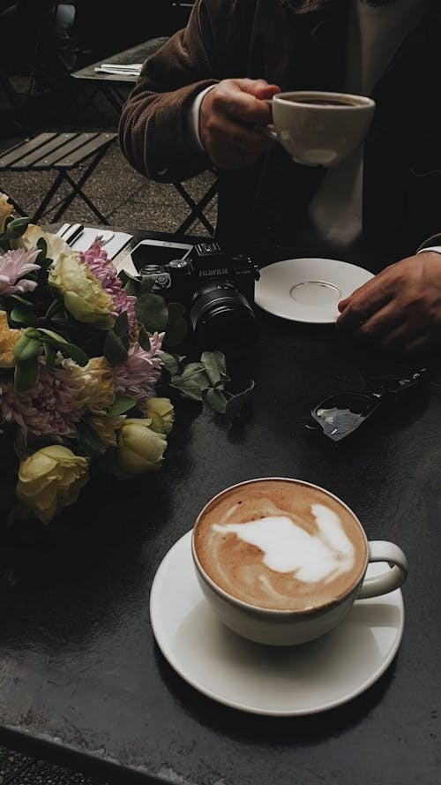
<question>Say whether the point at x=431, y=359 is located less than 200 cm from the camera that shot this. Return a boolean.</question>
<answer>true</answer>
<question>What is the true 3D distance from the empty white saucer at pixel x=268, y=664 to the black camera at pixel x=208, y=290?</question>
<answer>~39.7 cm</answer>
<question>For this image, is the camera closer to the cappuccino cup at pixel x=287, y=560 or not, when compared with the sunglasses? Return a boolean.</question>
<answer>true</answer>
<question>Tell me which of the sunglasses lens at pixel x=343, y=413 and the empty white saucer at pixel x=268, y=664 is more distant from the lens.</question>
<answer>Farther: the sunglasses lens</answer>
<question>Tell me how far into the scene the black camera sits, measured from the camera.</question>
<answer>I'd estimate 87.8 cm.</answer>
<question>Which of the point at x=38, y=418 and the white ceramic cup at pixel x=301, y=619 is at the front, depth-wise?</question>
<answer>The white ceramic cup at pixel x=301, y=619, I think.</answer>
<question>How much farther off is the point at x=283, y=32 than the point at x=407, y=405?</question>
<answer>Close to 33.8 cm.</answer>
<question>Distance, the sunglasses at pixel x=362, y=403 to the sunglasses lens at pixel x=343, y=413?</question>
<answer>approx 2.0 cm</answer>
